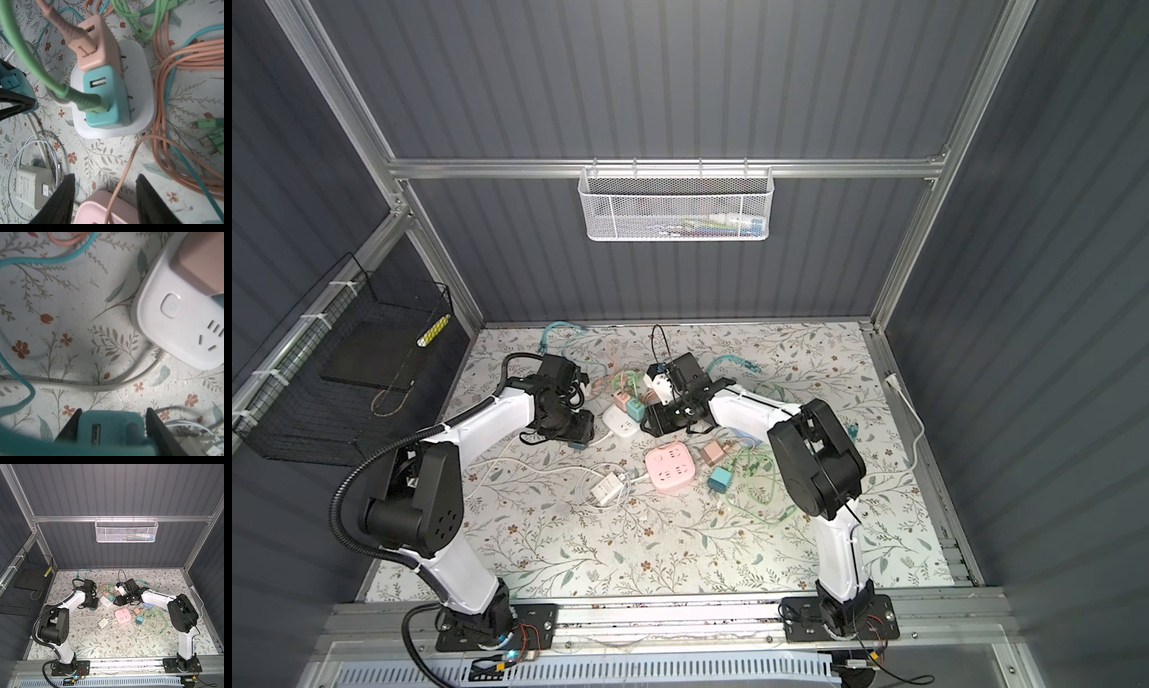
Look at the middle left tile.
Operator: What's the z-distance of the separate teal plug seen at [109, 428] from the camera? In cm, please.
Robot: Estimated at 7.2cm.
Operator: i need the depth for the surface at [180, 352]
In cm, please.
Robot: It's about 10.8cm away.
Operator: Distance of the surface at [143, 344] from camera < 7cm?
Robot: no
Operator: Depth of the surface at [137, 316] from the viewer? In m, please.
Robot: 0.101m or so.
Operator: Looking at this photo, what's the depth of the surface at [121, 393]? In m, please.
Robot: 0.144m.
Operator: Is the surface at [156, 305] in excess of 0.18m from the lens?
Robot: no
